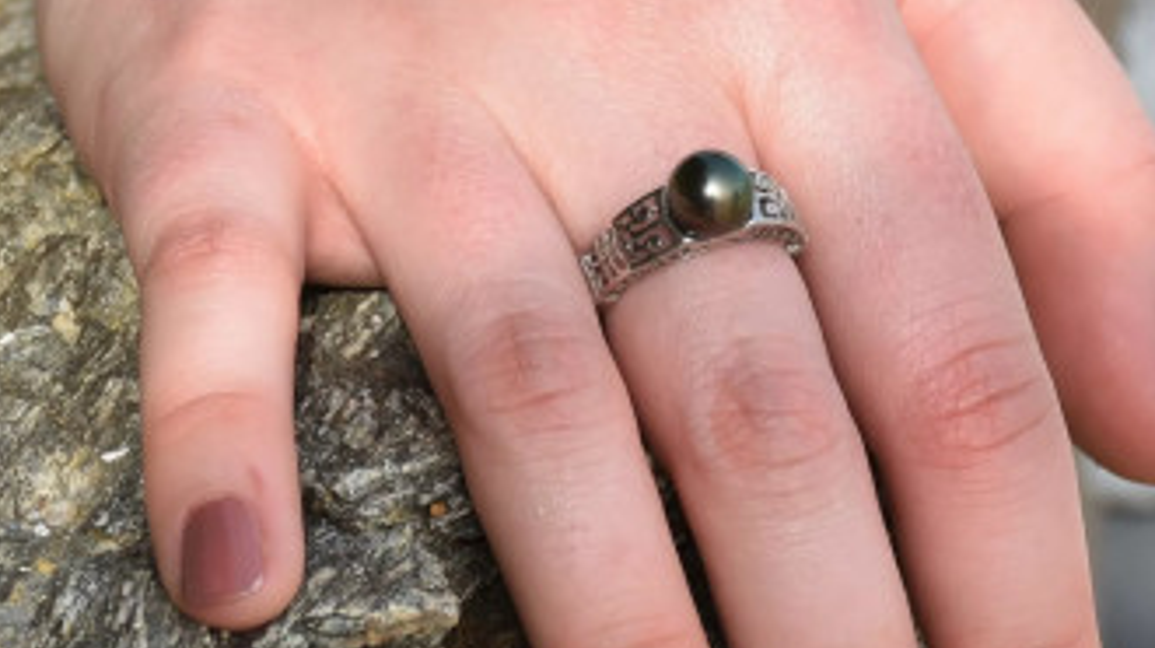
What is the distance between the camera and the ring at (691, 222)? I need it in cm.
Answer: 37.1 centimeters
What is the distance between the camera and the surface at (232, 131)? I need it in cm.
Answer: 38.0 centimeters
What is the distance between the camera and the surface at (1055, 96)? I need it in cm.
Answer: 41.1 centimeters
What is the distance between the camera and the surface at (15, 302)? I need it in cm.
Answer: 39.8 centimeters
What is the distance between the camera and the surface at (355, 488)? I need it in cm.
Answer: 37.8 centimeters
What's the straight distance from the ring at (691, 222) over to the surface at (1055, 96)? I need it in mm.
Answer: 58 millimeters
